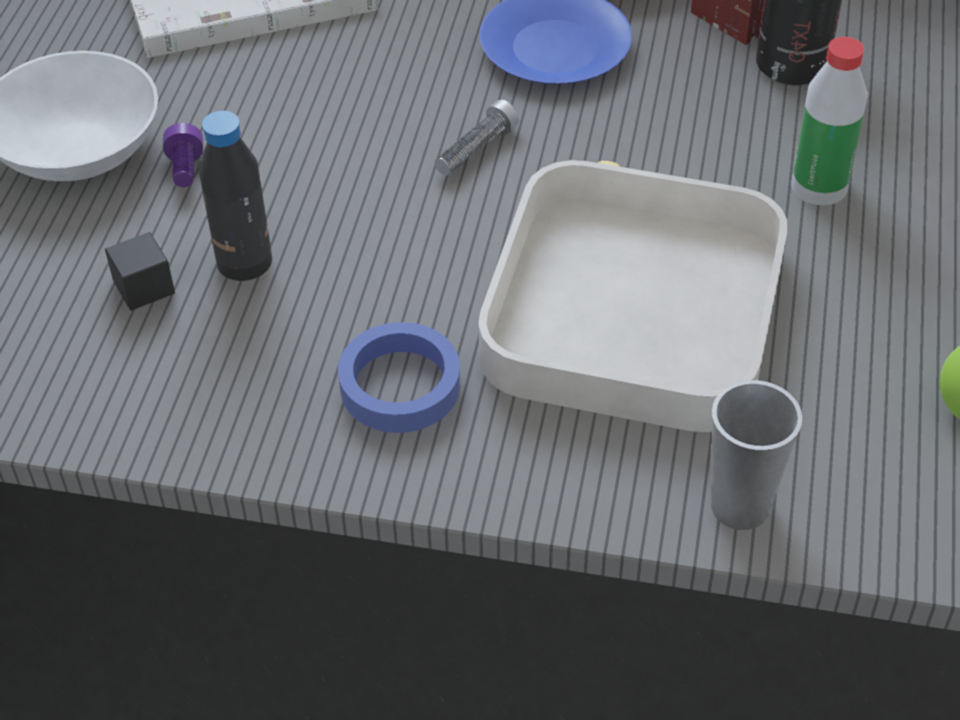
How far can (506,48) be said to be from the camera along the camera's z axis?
1.646 metres

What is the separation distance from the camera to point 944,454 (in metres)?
1.310

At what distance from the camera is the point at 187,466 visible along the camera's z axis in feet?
4.301

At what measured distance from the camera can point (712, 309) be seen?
1.413 meters

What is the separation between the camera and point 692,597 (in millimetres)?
2192

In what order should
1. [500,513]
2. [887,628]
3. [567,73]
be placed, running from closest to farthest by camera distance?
[500,513], [567,73], [887,628]

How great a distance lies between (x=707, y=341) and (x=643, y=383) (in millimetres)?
112

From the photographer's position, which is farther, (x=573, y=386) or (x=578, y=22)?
(x=578, y=22)

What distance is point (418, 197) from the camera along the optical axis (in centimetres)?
151.5

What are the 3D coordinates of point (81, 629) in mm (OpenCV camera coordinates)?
(-530, 359, 2171)

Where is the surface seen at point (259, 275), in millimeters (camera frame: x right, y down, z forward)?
(-196, -75, 1449)

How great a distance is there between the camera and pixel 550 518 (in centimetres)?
127.3

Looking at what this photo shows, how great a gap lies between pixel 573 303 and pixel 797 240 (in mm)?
220

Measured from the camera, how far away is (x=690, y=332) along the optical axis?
139.6 cm

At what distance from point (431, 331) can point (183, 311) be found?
0.225m

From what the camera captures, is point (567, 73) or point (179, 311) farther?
point (567, 73)

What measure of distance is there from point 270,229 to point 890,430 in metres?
0.577

